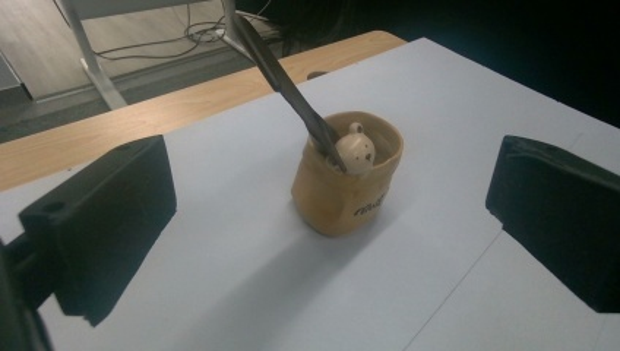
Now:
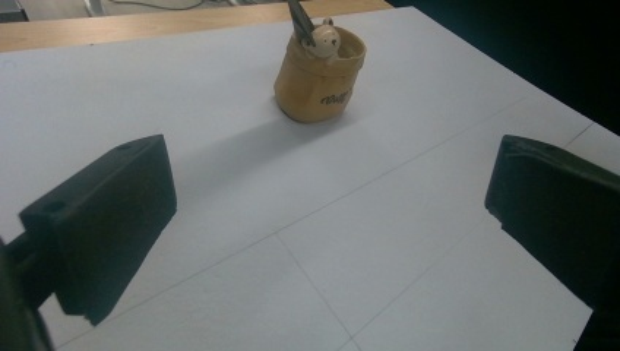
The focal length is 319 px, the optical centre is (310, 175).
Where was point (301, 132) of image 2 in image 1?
[334, 250]
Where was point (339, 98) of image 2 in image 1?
[376, 203]
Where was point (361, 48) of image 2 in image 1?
[398, 142]
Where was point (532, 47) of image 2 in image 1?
[566, 60]
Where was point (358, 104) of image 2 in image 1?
[394, 189]
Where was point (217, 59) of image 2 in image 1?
[218, 158]
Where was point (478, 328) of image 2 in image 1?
out of view
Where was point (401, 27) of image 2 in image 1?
[418, 66]
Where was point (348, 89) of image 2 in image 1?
[385, 191]
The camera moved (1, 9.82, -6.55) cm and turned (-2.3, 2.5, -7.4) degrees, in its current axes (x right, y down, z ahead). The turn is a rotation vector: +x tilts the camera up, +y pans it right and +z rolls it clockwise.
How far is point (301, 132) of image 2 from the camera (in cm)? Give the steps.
Same point in image 1: (334, 250)
Lens distortion: small
With the camera's turn undone = (334, 250) rotated by (2.3, -2.5, 7.4) degrees = (311, 238)
Disparity in y = 238 - 132 = 106 px
Pixels from centre = 238 - 175 = 63 px
Depth = (focal length * move down - pixels from centre * move ahead) / disparity = (319 * 9.82 - 63 * (-6.55)) / 106 = (3132.58 - (-412.65)) / 106 = 3545.23 / 106 = 33.4 cm
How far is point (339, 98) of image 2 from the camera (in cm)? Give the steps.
Same point in image 1: (376, 203)
Lens distortion: small
With the camera's turn undone = (376, 203) rotated by (2.3, -2.5, 7.4) degrees = (358, 197)
Disparity in y = 197 - 98 = 99 px
Pixels from centre = 197 - 175 = 22 px
Depth = (focal length * move down - pixels from centre * move ahead) / disparity = (319 * 9.82 - 22 * (-6.55)) / 99 = (3132.58 - (-144.1)) / 99 = 3276.68 / 99 = 33.1 cm
